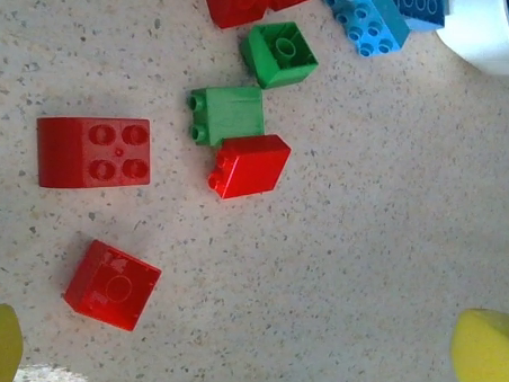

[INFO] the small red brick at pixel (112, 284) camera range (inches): 8
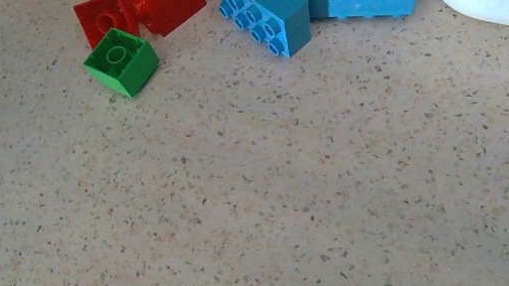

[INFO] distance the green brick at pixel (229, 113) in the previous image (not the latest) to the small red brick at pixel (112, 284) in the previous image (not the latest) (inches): 4
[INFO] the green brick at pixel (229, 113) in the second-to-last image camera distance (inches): 10
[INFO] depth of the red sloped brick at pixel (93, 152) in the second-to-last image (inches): 8
